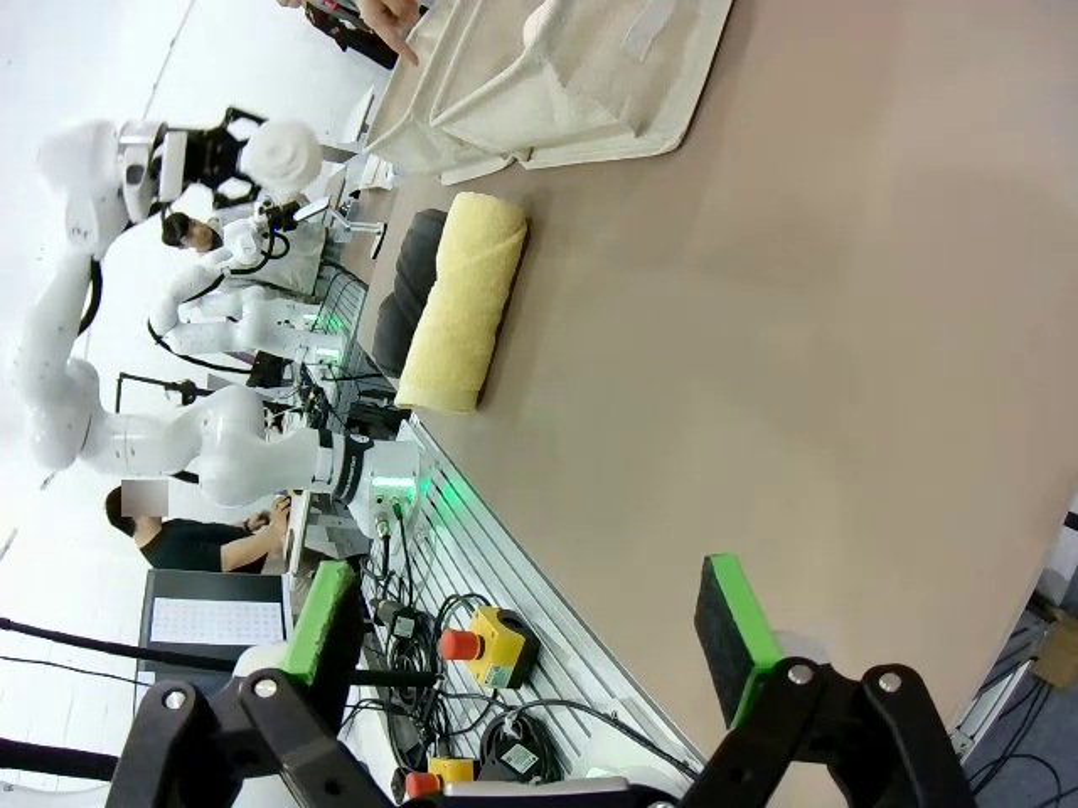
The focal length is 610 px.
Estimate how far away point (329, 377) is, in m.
2.114
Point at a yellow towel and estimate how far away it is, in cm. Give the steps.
Pixel: (460, 298)
Edge pixels: (434, 408), (495, 198)
Size in the image = sqrt((495 - 434)^2 + (408 - 198)^2) = 219 px
Actual size: about 20.8 cm
Depth = focal length * actual size / size in the image = 610 * 20.8 / 219 = 57.9 cm
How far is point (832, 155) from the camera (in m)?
0.286
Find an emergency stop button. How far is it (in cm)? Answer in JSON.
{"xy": [470, 645], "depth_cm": 66.7}
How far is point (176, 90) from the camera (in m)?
4.036
